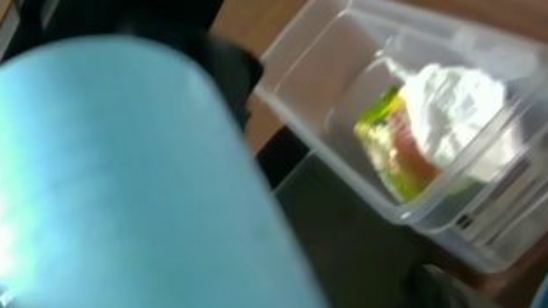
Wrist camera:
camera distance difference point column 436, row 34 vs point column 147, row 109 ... 35.6 centimetres
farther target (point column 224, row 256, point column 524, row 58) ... point column 524, row 58
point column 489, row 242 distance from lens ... 38.2 centimetres
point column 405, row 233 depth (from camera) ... 47.5 centimetres
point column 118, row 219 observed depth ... 8.4 centimetres
